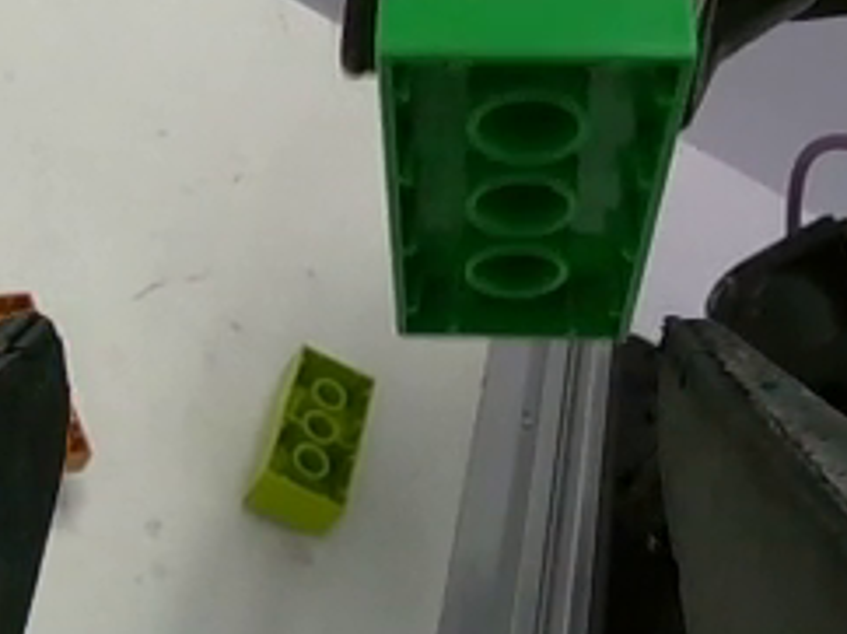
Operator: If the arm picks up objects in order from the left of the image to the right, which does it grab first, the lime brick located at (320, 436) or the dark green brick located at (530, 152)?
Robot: the lime brick
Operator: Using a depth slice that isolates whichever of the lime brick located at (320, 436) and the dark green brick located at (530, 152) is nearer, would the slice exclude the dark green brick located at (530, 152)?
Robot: no
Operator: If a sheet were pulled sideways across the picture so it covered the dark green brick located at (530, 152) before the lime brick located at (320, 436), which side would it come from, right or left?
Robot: right
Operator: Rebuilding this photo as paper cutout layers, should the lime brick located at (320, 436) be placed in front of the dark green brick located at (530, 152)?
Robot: no
